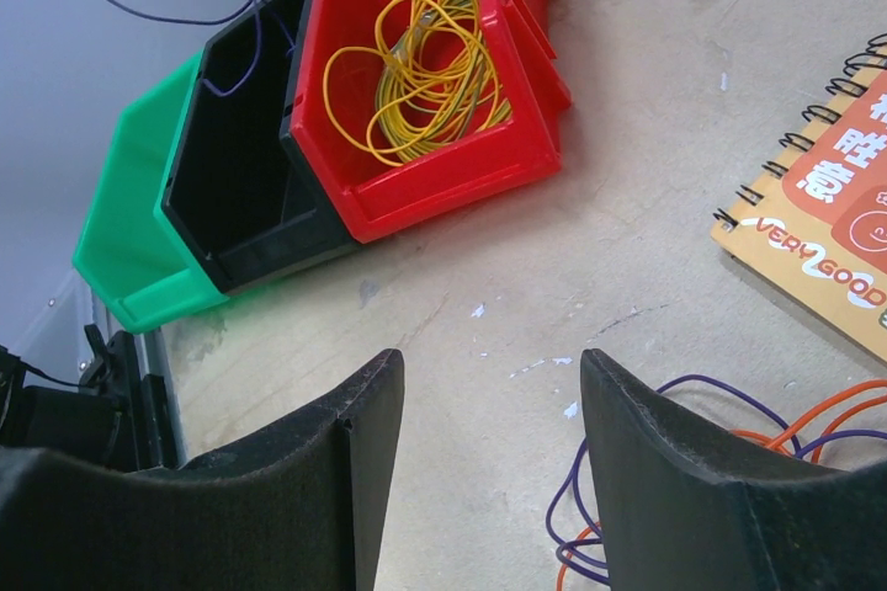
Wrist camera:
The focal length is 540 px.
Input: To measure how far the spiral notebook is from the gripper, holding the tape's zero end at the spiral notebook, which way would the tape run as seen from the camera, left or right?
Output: Left.
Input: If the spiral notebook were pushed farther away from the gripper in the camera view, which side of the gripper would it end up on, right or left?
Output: Right.
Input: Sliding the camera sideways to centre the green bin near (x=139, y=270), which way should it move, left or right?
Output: Left.
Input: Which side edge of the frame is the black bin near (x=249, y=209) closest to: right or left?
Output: Left.
